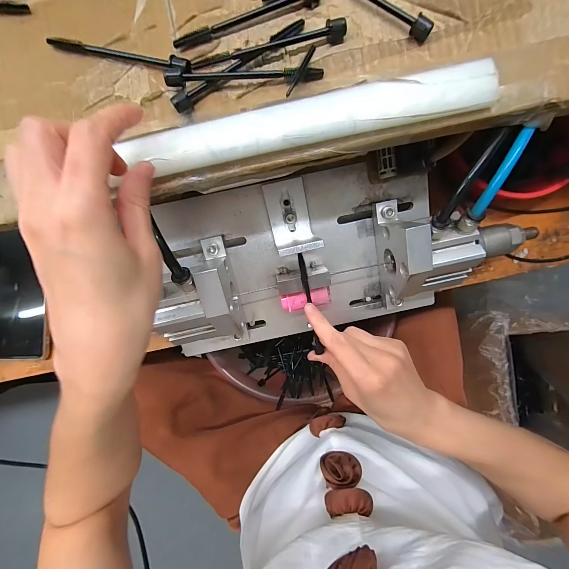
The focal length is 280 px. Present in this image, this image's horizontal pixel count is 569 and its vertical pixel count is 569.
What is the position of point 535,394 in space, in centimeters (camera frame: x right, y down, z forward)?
(74.5, 32.6, 83.8)

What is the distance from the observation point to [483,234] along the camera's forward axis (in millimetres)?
250

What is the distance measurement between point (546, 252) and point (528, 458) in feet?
0.712

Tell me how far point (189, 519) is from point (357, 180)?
50.9cm

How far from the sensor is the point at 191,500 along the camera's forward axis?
1.389 feet

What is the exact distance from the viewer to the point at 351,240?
0.284 meters

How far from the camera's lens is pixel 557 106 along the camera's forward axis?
0.182 metres

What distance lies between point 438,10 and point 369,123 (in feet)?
0.296

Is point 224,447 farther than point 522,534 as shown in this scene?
No

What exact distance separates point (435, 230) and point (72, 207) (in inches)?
9.10

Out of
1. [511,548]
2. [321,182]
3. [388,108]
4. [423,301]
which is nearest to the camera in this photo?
[388,108]

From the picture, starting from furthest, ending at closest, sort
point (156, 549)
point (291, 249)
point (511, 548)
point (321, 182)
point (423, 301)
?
point (511, 548), point (156, 549), point (423, 301), point (321, 182), point (291, 249)

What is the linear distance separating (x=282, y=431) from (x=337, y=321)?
0.778 feet

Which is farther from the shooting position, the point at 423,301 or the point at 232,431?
the point at 232,431

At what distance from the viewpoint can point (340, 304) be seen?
302 mm

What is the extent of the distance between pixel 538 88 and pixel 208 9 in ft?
0.717

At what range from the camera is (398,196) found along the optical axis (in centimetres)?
27.5

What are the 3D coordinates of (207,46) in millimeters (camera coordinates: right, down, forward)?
(-52, -159, 189)

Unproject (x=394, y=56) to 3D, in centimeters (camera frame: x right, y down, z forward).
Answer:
(7.1, -14.7, 18.2)

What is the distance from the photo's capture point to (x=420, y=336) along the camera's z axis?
456 mm

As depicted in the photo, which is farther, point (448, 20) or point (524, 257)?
point (524, 257)

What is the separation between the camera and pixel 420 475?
13.46 inches

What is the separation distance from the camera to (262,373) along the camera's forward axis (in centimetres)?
52.8
